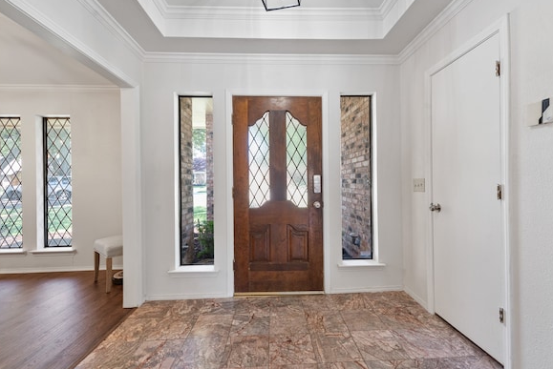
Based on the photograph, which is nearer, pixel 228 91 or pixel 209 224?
pixel 228 91

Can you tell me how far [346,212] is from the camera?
11.5 feet

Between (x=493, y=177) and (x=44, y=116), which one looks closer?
(x=493, y=177)

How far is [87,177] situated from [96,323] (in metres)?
2.08

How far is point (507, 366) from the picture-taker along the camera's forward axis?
1503 mm

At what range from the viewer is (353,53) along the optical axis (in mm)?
2561

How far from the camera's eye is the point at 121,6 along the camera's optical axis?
1837mm

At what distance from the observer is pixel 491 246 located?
1.62m

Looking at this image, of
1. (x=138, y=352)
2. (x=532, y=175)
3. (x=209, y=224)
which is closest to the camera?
(x=532, y=175)

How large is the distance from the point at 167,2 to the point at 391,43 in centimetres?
201

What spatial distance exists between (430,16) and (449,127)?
896 millimetres

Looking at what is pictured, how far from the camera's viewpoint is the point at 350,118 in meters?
3.22

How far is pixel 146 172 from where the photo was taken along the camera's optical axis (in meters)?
2.53

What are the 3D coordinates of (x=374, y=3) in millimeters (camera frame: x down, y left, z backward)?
(-1553, -841, -2177)

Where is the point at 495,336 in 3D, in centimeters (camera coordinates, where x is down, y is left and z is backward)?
(96, -138, -162)

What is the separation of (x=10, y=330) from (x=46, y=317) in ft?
0.76

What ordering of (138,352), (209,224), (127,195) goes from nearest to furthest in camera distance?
(138,352) → (127,195) → (209,224)

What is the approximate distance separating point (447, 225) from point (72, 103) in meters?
4.57

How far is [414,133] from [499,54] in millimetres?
944

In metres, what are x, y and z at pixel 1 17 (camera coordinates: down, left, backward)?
(-1.35, 2.21, -2.04)

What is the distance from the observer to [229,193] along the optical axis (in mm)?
2556

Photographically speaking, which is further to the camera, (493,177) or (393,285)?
(393,285)

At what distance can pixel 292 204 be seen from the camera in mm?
2630
